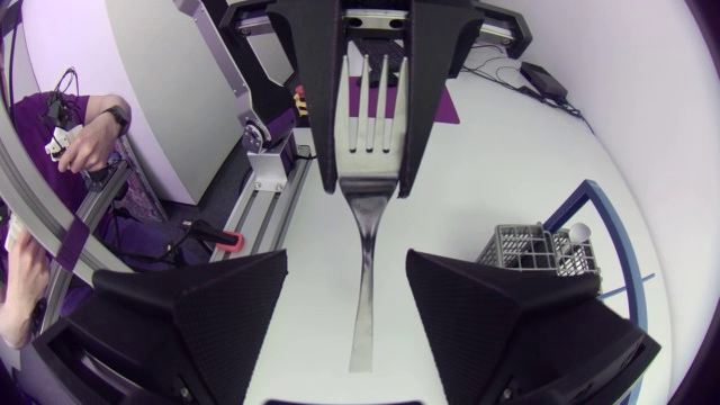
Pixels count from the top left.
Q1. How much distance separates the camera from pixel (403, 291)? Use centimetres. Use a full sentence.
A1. Relative to the camera, pixel (403, 291) sits at a depth of 32 cm.

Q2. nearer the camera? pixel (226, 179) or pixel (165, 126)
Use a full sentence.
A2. Measured from the camera, the closer of pixel (226, 179) and pixel (165, 126) is pixel (165, 126).

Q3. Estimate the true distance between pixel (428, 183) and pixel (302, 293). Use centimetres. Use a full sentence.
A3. A straight line from pixel (428, 183) to pixel (302, 293) would be 28 cm long.

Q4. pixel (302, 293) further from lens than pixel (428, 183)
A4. No

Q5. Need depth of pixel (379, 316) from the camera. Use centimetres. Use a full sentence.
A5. The z-distance from the camera to pixel (379, 316) is 29 cm.

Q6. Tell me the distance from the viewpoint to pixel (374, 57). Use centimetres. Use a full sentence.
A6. From where the picture was taken, pixel (374, 57) is about 84 cm away.

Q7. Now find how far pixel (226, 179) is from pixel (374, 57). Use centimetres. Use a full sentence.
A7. The real-world distance between pixel (374, 57) and pixel (226, 179) is approximately 119 cm.

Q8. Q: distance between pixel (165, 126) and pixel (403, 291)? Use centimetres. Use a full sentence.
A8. In the real scene, pixel (165, 126) and pixel (403, 291) are separated by 131 cm, point to point.

